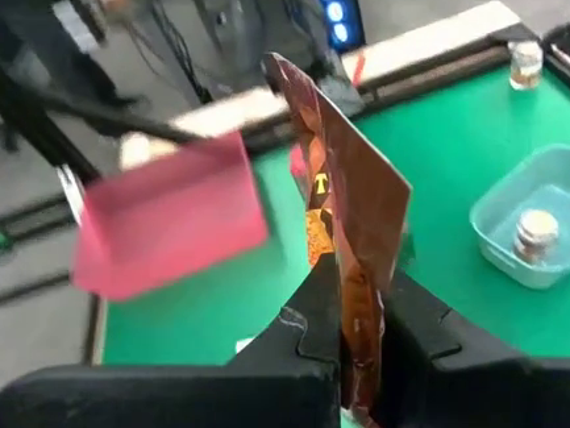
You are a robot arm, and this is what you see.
the jar @ (x=537, y=231)/the point at (x=192, y=270) closer to camera: the jar @ (x=537, y=231)
farther from viewpoint the point at (x=242, y=361) vs the point at (x=55, y=199): the point at (x=55, y=199)
the jar @ (x=537, y=231) → the point at (x=192, y=270) length: 41.9 centimeters
camera depth of the point at (x=29, y=119): 58.5 centimeters
proximity winner the point at (x=16, y=307) vs the point at (x=440, y=124): the point at (x=440, y=124)
depth of the point at (x=569, y=258): 42.9 centimeters
